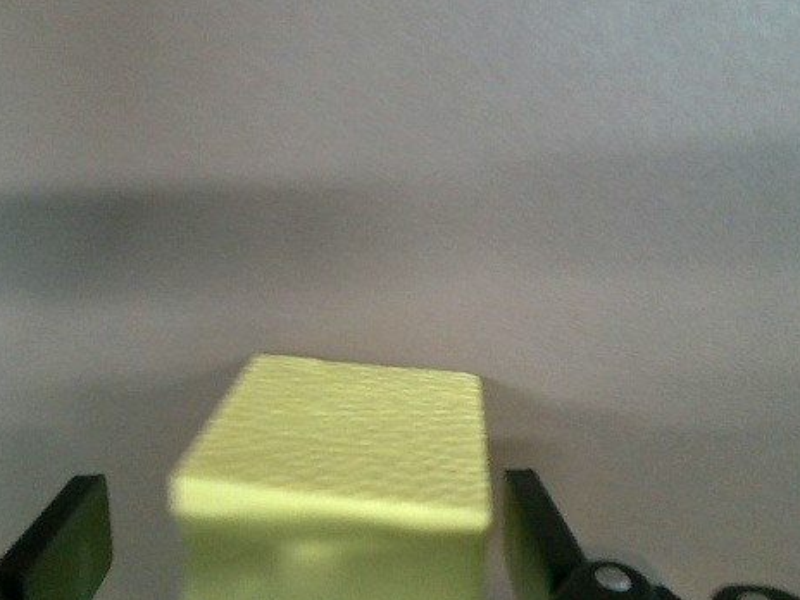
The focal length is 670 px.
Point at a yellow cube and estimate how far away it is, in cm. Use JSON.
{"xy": [331, 492], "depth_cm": 12.4}
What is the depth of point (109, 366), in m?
0.194
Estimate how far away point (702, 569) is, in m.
0.180
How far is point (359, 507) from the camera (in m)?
0.122
